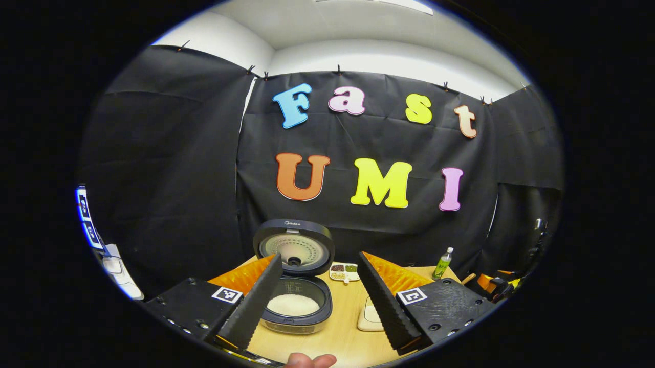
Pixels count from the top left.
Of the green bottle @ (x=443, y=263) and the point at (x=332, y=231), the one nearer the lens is the green bottle @ (x=443, y=263).
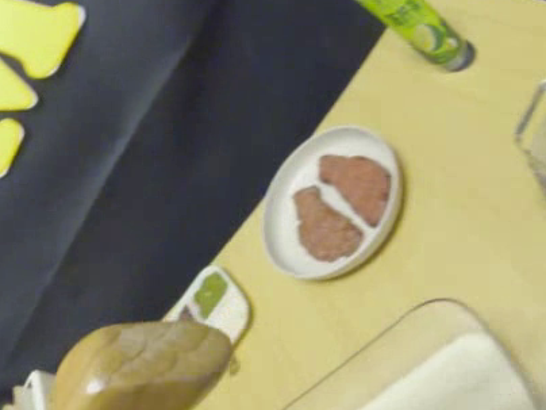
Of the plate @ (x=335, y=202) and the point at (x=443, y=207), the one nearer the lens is the point at (x=443, y=207).
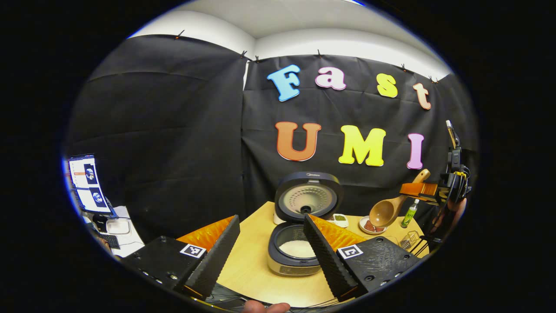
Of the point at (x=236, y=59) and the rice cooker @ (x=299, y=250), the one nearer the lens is the rice cooker @ (x=299, y=250).
